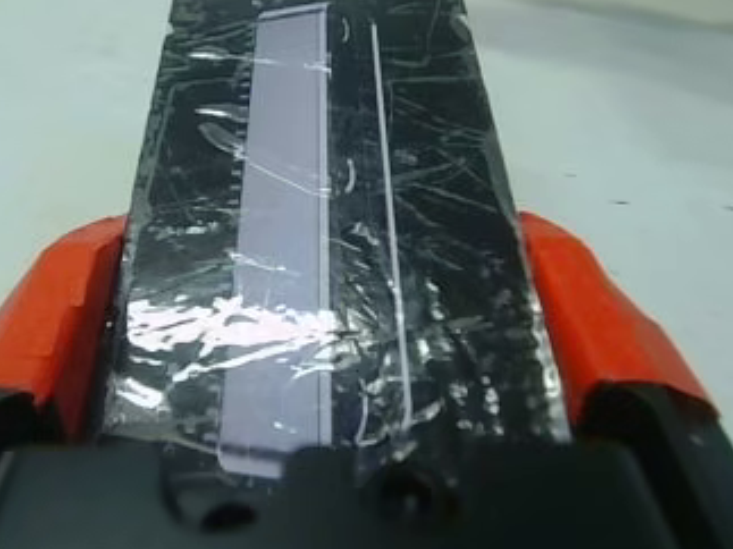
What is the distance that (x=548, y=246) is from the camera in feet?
0.361

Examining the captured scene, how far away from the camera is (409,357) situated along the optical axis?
9.5 centimetres

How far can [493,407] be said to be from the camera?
91 millimetres

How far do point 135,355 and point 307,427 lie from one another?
27 mm

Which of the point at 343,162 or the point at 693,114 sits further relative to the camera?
the point at 693,114

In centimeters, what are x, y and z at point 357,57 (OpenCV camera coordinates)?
(-0.2, -4.2, 13.3)

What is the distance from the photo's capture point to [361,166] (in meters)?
0.117

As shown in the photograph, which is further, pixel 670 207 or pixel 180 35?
pixel 670 207

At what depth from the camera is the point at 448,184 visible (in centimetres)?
11.5

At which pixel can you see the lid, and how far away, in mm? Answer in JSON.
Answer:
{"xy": [327, 180], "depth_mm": 115}

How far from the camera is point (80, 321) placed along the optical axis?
0.091 m

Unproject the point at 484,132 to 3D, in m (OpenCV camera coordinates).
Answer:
(0.020, -0.025, 0.122)

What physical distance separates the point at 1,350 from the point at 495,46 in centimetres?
20.2

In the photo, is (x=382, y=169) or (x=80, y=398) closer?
(x=80, y=398)

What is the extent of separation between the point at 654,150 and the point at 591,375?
0.473ft

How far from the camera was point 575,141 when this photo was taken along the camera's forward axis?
205mm

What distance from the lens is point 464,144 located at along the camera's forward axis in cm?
12.1

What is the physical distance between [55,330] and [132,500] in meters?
0.041
